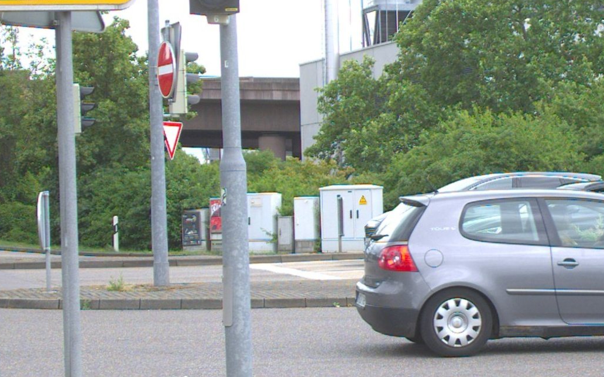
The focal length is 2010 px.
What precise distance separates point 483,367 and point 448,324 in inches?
25.4

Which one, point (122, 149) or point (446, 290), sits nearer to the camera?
point (446, 290)

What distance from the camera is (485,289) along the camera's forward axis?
56.4 feet

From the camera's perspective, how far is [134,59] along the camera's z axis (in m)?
58.0

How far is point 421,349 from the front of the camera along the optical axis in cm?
1715

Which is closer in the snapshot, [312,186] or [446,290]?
[446,290]

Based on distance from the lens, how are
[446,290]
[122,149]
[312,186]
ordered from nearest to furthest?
1. [446,290]
2. [312,186]
3. [122,149]

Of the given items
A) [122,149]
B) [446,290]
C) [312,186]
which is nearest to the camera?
[446,290]

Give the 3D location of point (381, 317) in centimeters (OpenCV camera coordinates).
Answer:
(69, 111, 1733)

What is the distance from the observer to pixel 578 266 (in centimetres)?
1730

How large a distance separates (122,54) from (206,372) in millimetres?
43999

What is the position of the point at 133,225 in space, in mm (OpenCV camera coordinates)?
(-4608, 1013, 55073)

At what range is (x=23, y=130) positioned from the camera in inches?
2578

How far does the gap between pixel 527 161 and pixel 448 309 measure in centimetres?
3487

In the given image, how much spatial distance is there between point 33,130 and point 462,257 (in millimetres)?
47726

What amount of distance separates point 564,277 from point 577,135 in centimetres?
3622

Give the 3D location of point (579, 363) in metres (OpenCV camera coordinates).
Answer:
(2.35, 1.48, 16.93)

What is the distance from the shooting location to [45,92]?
6095 cm

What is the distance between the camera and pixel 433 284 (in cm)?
1719

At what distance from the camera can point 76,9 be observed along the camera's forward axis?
442 inches

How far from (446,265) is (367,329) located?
2.86 ft

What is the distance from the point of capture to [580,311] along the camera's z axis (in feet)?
56.7
